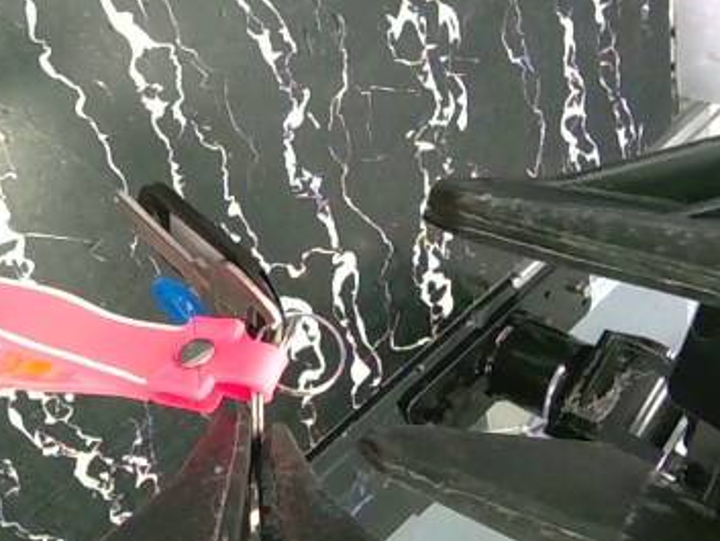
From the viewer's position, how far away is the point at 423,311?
536 mm

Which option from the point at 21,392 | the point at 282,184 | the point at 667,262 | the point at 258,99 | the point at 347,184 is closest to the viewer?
the point at 667,262

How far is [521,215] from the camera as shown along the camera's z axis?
13.4cm

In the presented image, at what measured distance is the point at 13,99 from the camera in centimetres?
31.1

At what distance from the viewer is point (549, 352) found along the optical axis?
0.562 meters

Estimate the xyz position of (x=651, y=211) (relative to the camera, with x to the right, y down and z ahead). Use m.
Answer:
(0.048, -0.010, 0.139)

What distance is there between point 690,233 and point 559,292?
1.699 feet

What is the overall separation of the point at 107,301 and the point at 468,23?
0.263m

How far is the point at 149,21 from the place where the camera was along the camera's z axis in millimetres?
342

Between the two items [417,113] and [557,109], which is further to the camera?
[557,109]

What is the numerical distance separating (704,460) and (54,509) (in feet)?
0.490

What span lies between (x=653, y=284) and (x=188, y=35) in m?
0.278

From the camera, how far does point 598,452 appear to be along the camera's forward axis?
0.176 meters

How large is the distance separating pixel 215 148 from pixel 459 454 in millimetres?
267

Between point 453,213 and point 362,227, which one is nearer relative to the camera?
point 453,213

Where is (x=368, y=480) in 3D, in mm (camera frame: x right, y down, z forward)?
(5, 145, 550)

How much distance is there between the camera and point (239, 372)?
151 mm

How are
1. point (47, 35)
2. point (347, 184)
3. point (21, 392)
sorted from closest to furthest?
point (47, 35)
point (21, 392)
point (347, 184)

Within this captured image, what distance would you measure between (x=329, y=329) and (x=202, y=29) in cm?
19.3

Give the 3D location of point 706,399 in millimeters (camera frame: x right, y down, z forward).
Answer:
(75, 28, 181)

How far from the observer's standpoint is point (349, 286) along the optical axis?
479 mm

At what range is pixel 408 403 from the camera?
21.48 inches

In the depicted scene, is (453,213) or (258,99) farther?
(258,99)
